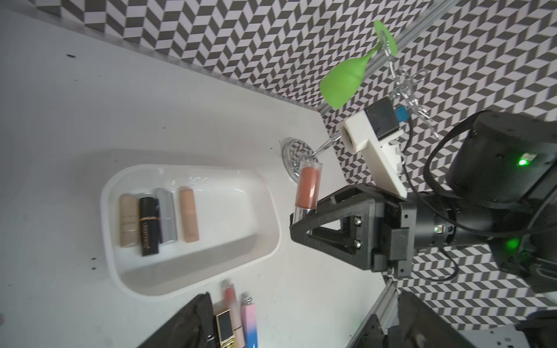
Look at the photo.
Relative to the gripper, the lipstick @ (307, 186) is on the right.
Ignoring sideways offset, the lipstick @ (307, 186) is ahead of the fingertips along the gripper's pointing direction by 104 millimeters.
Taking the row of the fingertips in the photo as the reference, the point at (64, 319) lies below it.
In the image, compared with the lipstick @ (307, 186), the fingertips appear lower.
